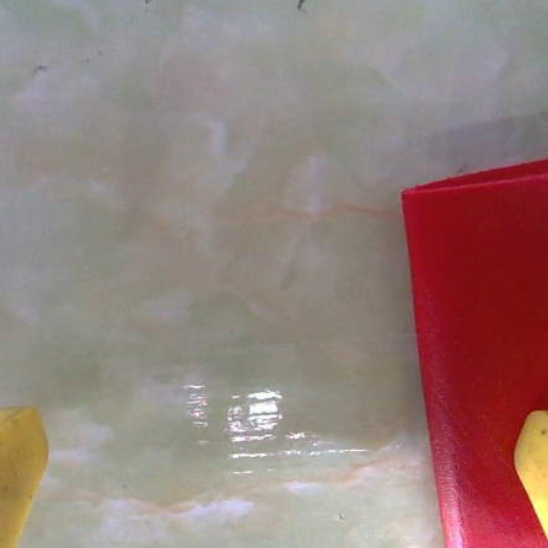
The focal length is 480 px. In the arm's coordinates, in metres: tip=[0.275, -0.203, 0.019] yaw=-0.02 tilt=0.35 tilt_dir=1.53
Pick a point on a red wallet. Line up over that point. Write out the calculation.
Red wallet: at (541, 259)
Where the gripper would land: (283, 385)
Gap right in the picture ≈ 0.043 m
Gap up in the picture ≈ 0.031 m
Picture right, in the arm's axes = (cos(yaw), sin(yaw)) = (cos(-0.02), sin(-0.02)) = (1.000, -0.020)
Picture up, in the arm's axes = (-sin(yaw), cos(yaw)) = (0.020, 1.000)
Move = gap right × picture right + gap up × picture up = 0.043 × (1.000, -0.020) + 0.031 × (0.020, 1.000) = (0.044, 0.030) m
New position = tip + move = (0.275, -0.203) + (0.044, 0.030) = (0.319, -0.173) m
Distance to move = √(0.044² + 0.030²) = 0.053 m
Lined up before the move (within 0.02 m)? 0.053 ≥ 0.02, so no
